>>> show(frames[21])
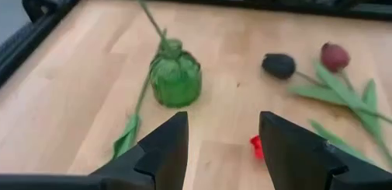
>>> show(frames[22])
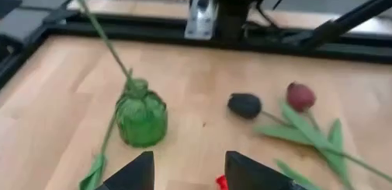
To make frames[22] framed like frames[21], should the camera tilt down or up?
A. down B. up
A
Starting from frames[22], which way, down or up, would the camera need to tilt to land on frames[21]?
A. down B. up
A
